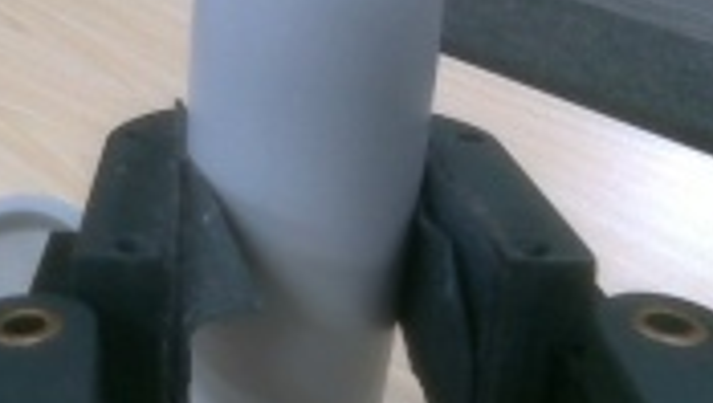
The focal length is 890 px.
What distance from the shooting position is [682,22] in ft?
5.160

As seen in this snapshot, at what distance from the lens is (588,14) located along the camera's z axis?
1583mm

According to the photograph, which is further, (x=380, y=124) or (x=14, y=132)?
(x=14, y=132)

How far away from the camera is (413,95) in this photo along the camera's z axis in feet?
0.284

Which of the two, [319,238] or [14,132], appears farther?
[14,132]

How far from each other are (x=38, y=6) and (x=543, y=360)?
0.482 meters

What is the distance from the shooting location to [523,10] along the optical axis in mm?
1590

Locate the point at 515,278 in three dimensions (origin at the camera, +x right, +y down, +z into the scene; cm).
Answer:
(1.3, 0.6, 7.6)

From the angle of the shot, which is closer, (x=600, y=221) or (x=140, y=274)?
(x=140, y=274)

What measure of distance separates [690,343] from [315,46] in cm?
3.8

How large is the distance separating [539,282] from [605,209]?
1.086 ft

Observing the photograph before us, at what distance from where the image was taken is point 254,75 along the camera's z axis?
0.081 metres

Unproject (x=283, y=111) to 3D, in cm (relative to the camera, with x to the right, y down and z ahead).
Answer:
(-0.7, -0.8, 8.2)

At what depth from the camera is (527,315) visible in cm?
7.7

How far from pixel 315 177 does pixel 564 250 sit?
2.3cm

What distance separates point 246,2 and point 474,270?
0.031 metres

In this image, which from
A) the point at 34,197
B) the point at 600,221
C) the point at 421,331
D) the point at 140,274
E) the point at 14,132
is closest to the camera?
the point at 140,274

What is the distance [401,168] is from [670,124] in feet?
4.576

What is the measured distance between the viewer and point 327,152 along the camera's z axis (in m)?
0.085

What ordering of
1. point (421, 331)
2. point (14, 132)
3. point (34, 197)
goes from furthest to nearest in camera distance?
point (14, 132)
point (34, 197)
point (421, 331)

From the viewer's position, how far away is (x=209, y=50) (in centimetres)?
8.4

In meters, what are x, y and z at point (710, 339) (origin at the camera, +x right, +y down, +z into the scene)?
(0.026, 0.010, 0.073)

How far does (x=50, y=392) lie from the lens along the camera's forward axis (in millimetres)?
60
